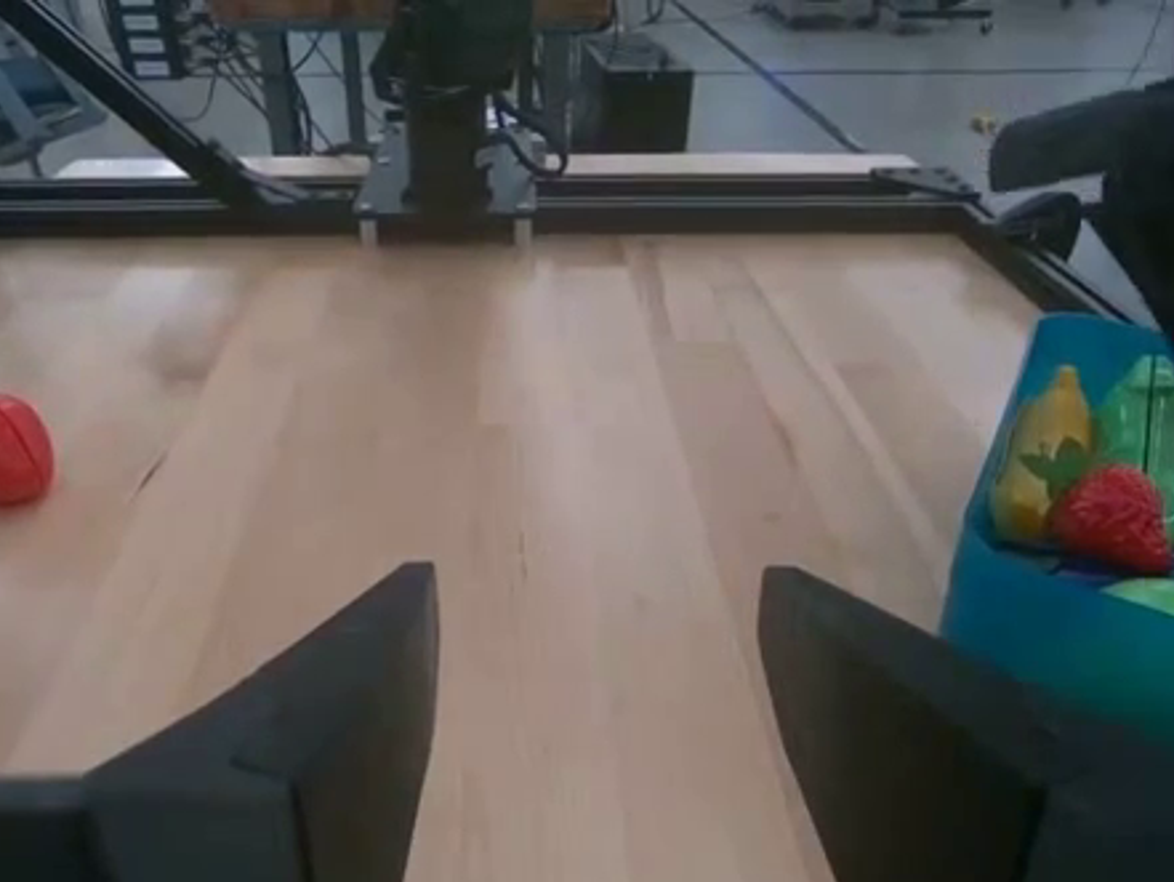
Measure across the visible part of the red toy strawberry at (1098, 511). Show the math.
Real span ≈ 3.3 cm
Endpoints: (1081, 554), (1119, 463)
Apparent span = √((1119 − 1081)² + (554 − 463)²) = 99 px
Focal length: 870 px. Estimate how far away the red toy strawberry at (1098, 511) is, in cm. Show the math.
Distance from the camera = focal length × real span / apparent span = 870 × 3.3 / 99 = 29.0 cm
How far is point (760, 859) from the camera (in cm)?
23.8
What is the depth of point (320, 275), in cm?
56.9
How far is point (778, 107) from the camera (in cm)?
389.5
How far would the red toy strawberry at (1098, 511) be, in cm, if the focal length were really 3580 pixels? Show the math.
Distance from the camera = focal length × real span / apparent span = 3580 × 3.3 / 99 = 119.3 cm
